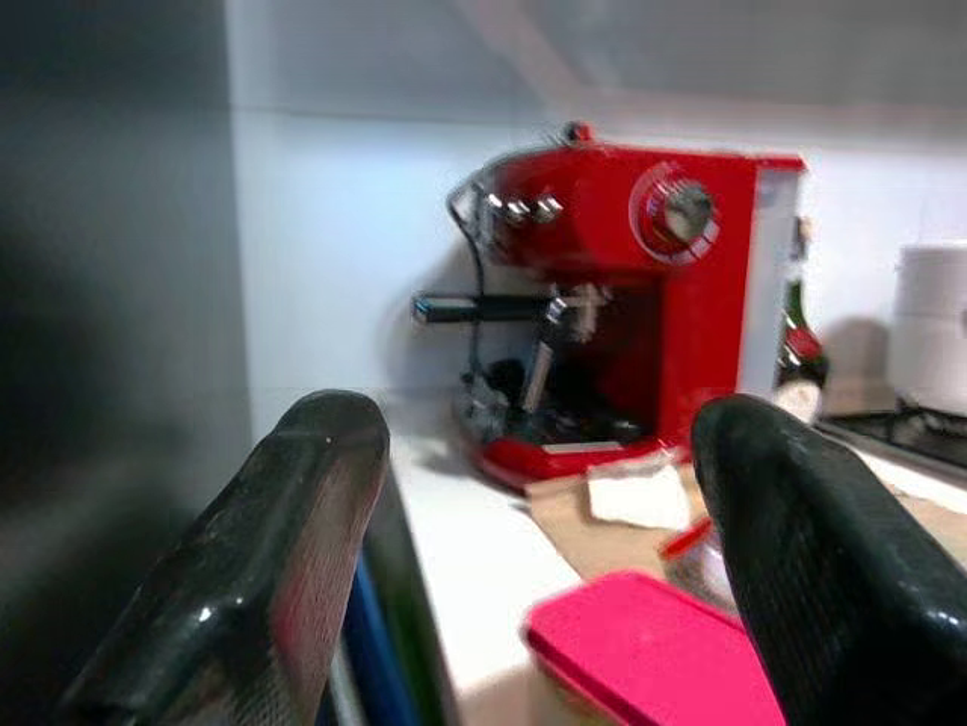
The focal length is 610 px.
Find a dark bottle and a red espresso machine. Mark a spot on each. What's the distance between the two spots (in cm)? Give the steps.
Dark bottle: pixel (804, 363), depth ≈ 65.1 cm
Red espresso machine: pixel (656, 248), depth ≈ 46.7 cm
Gap across the image ≈ 22.6 cm
Depth gap = 65.1 - 46.7 = 18.4 cm
Total distance = √(gap across the image² + depth gap²) = √(22.6² + 18.4²) = 29.1 cm
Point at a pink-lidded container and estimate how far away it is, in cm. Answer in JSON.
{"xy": [639, 651], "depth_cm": 19.4}
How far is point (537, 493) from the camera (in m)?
0.459
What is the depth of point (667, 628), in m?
0.206
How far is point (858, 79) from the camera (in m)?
0.805
